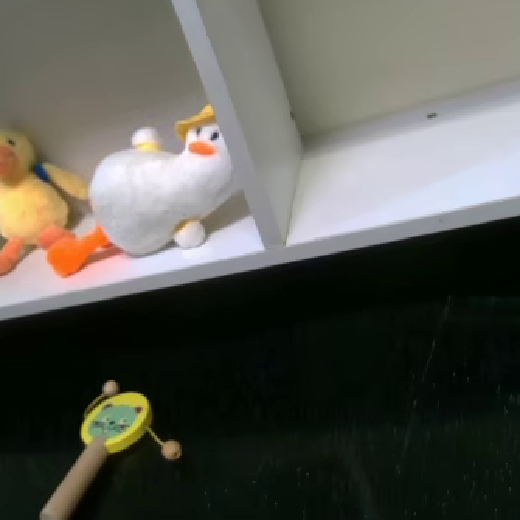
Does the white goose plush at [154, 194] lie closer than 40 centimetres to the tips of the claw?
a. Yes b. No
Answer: a. Yes
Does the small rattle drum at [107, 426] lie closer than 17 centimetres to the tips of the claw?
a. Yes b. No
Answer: b. No
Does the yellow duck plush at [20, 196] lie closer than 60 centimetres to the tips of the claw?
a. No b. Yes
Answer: b. Yes
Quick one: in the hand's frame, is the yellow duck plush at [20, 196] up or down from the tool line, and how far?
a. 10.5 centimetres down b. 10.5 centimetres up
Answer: a. 10.5 centimetres down
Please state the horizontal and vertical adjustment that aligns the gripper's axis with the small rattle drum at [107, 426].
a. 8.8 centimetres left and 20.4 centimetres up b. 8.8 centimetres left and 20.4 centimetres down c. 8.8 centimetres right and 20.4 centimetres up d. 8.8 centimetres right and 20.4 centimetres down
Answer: b. 8.8 centimetres left and 20.4 centimetres down
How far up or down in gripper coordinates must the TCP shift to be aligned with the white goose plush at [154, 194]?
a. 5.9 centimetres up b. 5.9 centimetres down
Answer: b. 5.9 centimetres down
